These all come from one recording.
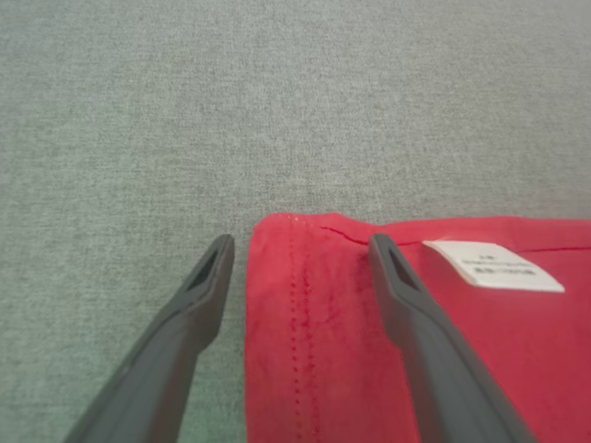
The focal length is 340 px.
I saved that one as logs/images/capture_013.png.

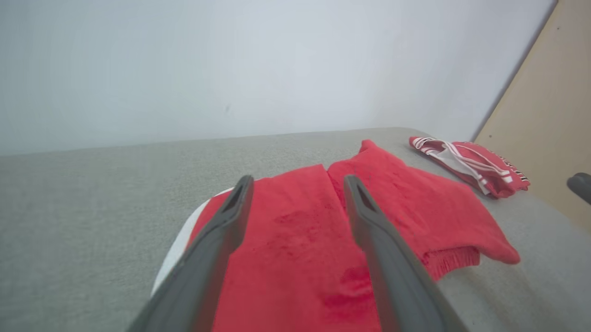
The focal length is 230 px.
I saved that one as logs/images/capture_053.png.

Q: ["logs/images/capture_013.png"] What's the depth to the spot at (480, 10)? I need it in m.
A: Seen from the camera, the spot at (480, 10) lies at a depth of 0.216 m.
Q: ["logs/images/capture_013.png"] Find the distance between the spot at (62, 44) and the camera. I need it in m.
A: Seen from the camera, the spot at (62, 44) lies at a depth of 0.148 m.
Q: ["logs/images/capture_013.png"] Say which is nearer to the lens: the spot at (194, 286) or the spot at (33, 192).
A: For the spot at (194, 286) versus the spot at (33, 192), closer to the camera is the spot at (194, 286).
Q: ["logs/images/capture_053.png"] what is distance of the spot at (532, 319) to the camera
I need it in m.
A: Measured from the camera, the spot at (532, 319) is 0.197 m away.
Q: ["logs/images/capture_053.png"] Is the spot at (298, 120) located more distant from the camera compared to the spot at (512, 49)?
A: no
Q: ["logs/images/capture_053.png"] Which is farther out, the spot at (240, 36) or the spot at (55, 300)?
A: Comparing the spot at (240, 36) with the spot at (55, 300), the object at greater depth is the spot at (240, 36).
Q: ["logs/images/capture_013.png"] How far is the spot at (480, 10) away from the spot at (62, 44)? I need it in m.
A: The real-world distance between the spot at (480, 10) and the spot at (62, 44) is approximately 0.244 m.
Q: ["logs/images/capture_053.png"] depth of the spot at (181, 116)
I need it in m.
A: The scene depth at the spot at (181, 116) is 0.445 m.
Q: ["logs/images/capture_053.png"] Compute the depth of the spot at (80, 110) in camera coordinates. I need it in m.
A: The distance between the camera and the spot at (80, 110) comes out to 0.360 m.
